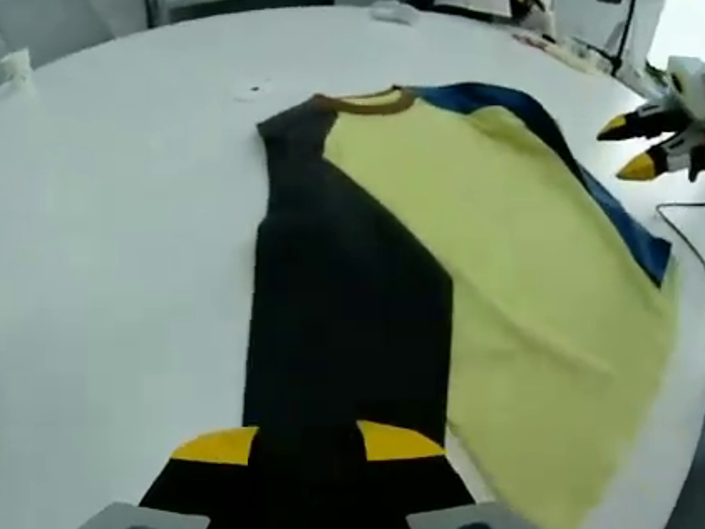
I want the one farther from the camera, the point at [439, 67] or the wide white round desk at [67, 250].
the point at [439, 67]

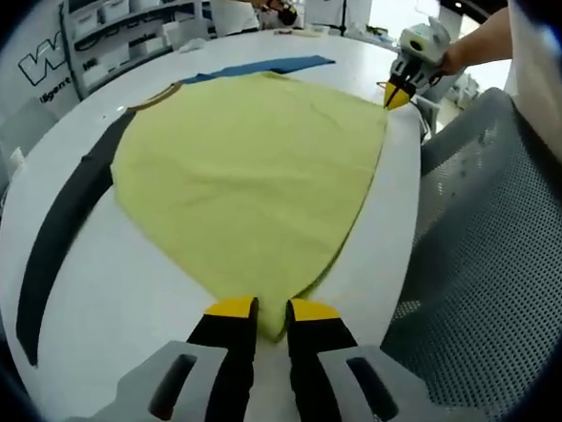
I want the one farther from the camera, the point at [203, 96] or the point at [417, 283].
the point at [203, 96]

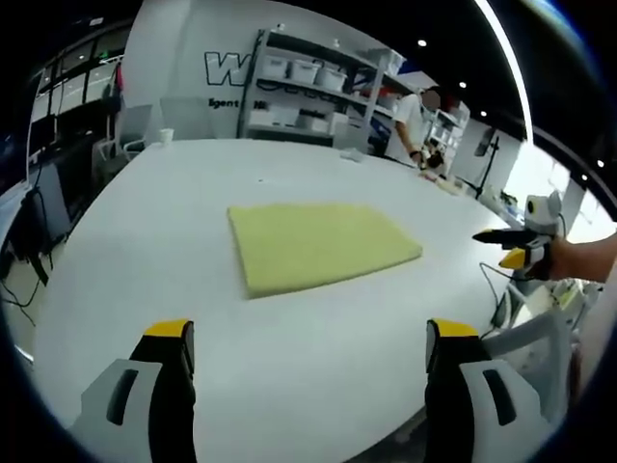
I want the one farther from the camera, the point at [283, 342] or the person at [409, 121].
the person at [409, 121]

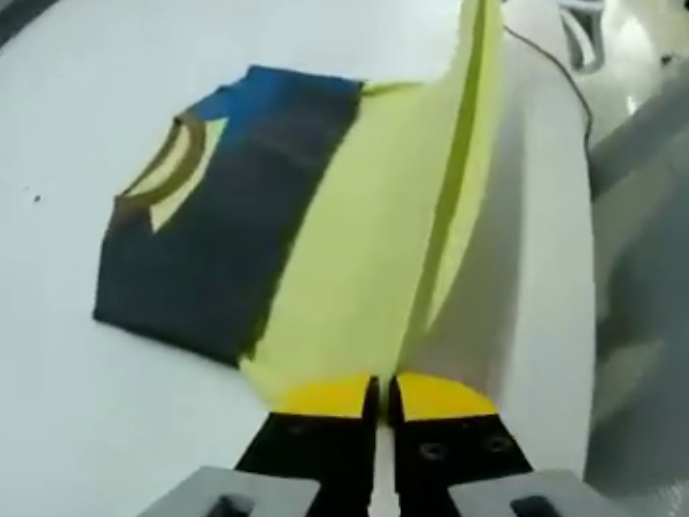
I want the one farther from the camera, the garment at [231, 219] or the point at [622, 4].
the point at [622, 4]

